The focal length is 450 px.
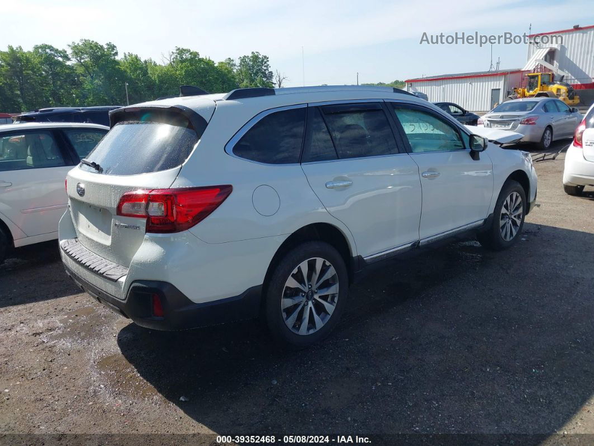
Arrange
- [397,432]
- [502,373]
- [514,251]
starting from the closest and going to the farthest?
1. [397,432]
2. [502,373]
3. [514,251]

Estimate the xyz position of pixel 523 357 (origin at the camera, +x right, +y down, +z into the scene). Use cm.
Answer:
(162, 96, 322)

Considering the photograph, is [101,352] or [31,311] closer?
[101,352]

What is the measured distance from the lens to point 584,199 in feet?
25.5

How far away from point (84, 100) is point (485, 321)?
3393 inches

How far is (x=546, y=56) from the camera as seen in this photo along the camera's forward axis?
40438 mm

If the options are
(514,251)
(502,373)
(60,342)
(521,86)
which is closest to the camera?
(502,373)

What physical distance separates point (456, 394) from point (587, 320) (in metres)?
1.65

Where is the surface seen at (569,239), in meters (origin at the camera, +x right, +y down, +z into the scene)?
(3.46, 0.21, 5.73)

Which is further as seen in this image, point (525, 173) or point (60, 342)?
point (525, 173)

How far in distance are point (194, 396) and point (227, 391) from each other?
22 centimetres

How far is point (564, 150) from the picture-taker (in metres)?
13.4

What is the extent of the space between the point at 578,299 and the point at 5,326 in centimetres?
517

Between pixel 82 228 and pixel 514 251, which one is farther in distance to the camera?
pixel 514 251

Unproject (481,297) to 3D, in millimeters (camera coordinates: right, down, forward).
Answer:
(1730, 700, 4231)

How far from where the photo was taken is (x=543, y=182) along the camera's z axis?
9289 mm

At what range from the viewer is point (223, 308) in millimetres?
2922

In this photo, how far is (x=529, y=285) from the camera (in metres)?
4.45

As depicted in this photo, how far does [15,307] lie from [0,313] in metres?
0.16

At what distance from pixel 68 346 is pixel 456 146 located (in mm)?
4048

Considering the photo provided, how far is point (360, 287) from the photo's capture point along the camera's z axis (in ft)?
15.3

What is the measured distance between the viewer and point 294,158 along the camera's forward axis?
3.29 metres

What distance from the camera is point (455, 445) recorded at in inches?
95.6
